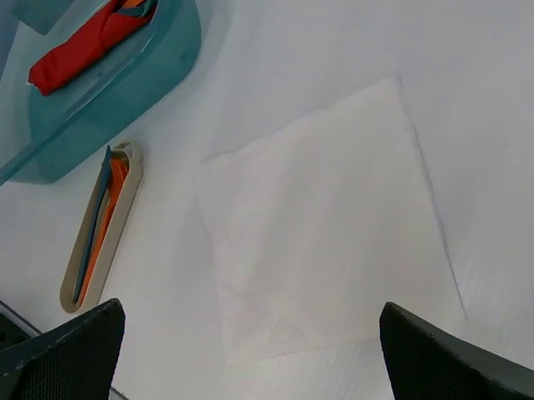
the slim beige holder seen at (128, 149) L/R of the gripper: left
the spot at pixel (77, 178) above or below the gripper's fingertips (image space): above
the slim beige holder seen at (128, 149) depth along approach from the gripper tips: 0.314 m
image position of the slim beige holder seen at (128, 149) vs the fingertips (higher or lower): higher
